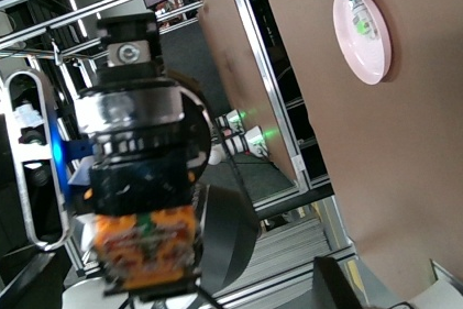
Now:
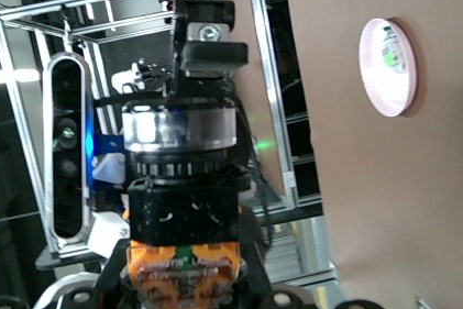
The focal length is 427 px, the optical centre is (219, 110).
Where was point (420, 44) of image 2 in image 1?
[387, 7]
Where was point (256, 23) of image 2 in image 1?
[241, 15]
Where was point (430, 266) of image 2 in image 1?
[436, 227]
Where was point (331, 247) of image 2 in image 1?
[346, 223]
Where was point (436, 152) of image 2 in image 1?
[421, 112]
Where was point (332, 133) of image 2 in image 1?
[327, 110]
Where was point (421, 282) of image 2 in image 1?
[431, 243]
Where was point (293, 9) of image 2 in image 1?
out of view
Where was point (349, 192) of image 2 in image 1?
[352, 167]
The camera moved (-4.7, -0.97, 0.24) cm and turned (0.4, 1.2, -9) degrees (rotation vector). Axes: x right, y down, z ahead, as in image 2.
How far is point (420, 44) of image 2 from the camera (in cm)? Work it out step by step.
Match in image 1: (387, 7)
Lens distortion: small
Without the rotation = (387, 7) rotated by (-0.4, -1.2, 9) degrees = (390, 38)
Disparity in x = 390 − 420 = -30 px
Pixels from centre = 390 − 219 = 171 px
Depth = (focal length × move right − pixels from centre × move ahead) ÷ disparity = (427 × (-4.7) − 171 × 0.24) ÷ (-30) = (-2006.9 − 41.04) ÷ (-30) = -2047.94 ÷ (-30) = 68.3 cm
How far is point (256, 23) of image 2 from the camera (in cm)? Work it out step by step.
Match in image 1: (241, 15)
Lens distortion: small
Without the rotation = (241, 15) rotated by (-0.4, -1.2, 9) degrees = (246, 22)
Disparity in x = 246 − 256 = -10 px
Pixels from centre = 246 − 219 = 27 px
Depth = (focal length × move right − pixels from centre × move ahead) ÷ disparity = (427 × (-4.7) − 27 × 0.24) ÷ (-10) = (-2006.9 − 6.48) ÷ (-10) = -2013.38 ÷ (-10) = 201.3 cm
